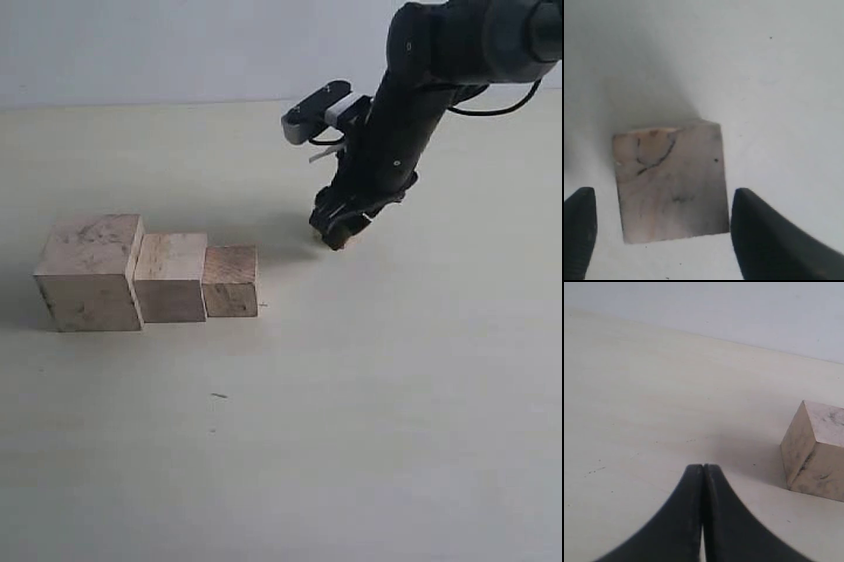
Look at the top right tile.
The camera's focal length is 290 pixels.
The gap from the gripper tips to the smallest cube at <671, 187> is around 22 mm.
